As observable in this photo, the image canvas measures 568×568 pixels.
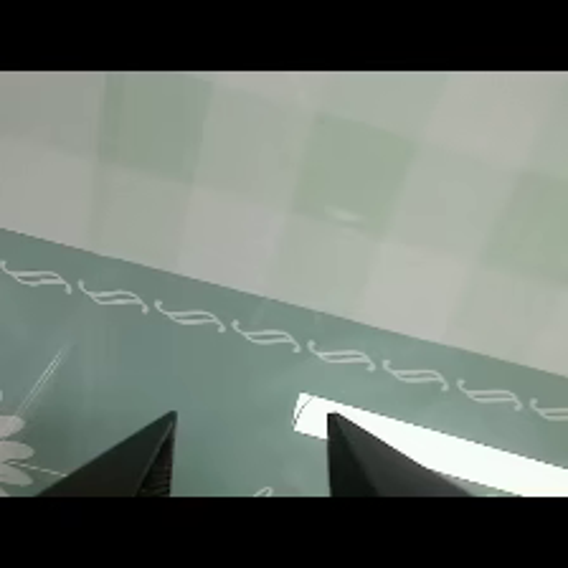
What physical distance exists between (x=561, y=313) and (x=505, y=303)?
0.03 m

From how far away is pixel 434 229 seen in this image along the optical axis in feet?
0.80

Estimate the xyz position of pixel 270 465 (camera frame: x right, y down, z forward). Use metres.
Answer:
(0.013, 0.083, 0.320)

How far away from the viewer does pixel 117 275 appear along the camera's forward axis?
10.48 inches

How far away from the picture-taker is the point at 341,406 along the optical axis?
296 mm

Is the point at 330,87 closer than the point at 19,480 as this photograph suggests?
Yes

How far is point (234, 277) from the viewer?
26.2 centimetres

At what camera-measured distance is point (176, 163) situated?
0.773ft

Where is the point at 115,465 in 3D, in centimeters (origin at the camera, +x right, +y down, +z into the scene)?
(-3.3, 3.8, 14.8)

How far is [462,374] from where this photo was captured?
0.28 m

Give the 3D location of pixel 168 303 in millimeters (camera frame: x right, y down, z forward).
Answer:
(-37, -6, 272)

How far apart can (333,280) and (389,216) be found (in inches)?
1.45

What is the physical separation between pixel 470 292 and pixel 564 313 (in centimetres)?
4.3

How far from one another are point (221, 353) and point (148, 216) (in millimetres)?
77

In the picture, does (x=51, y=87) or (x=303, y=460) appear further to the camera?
(x=303, y=460)

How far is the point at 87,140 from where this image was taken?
233 mm

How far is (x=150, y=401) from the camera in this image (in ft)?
1.00

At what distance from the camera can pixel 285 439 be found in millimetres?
310

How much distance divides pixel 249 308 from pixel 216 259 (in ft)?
0.09

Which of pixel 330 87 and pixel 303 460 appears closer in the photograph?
pixel 330 87

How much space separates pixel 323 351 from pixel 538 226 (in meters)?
0.11
